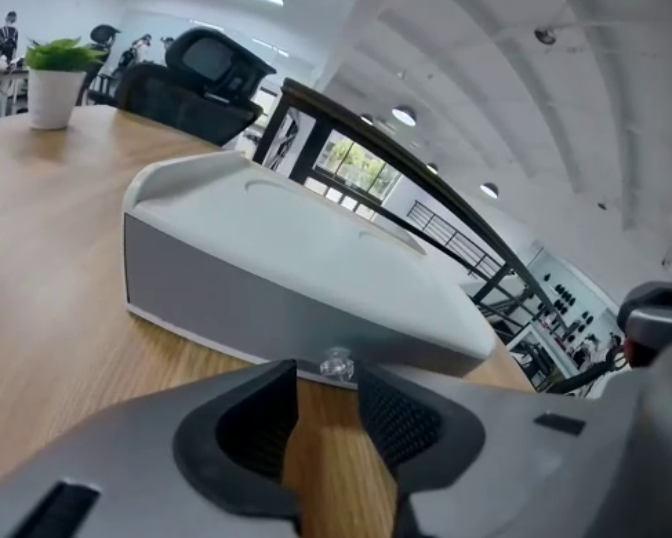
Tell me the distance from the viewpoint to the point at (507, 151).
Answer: 396.1 cm.
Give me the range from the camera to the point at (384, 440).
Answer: 7.4 cm.
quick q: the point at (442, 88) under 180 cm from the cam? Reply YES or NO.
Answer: NO.
